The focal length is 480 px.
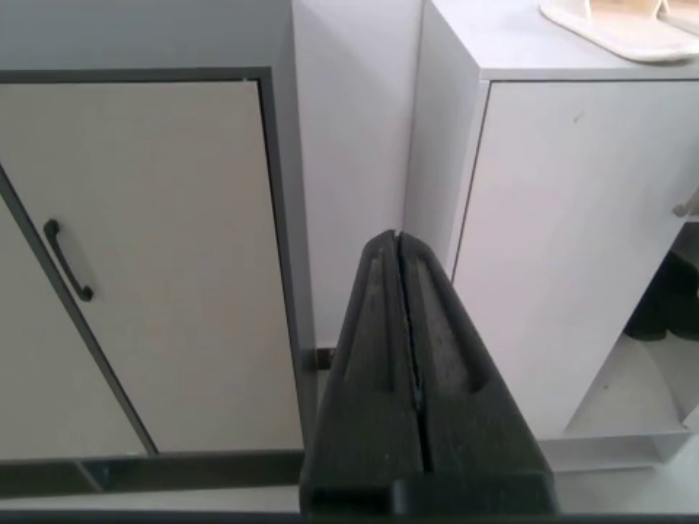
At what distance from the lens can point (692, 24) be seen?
1.013 ft

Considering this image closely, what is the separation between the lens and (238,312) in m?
0.391

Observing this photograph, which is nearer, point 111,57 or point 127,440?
point 111,57

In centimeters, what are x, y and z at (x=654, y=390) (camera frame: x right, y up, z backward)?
(38.6, -16.3, -58.5)

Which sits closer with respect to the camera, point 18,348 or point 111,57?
point 111,57

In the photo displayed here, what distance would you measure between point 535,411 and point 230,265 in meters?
0.362

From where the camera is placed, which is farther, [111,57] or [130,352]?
[130,352]

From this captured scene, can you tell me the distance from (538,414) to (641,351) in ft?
0.778

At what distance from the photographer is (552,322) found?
0.408 meters

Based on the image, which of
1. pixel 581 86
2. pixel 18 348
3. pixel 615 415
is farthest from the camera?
pixel 615 415

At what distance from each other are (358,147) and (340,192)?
0.059 meters

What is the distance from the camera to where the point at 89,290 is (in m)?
0.371

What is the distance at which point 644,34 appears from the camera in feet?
0.983

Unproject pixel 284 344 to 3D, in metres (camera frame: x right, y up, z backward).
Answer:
(-0.057, -0.072, -0.418)

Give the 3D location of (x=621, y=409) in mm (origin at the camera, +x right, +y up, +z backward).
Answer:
(334, -182, -571)

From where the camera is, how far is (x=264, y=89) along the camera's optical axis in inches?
11.07

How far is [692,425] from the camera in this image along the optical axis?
0.543 metres

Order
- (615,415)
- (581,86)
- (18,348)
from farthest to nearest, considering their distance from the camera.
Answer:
(615,415), (18,348), (581,86)

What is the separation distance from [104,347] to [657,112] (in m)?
0.454

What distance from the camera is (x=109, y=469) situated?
591mm

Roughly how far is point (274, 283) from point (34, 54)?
0.212 m

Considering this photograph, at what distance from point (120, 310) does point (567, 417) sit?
46.6 centimetres

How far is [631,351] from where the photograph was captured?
63.3cm
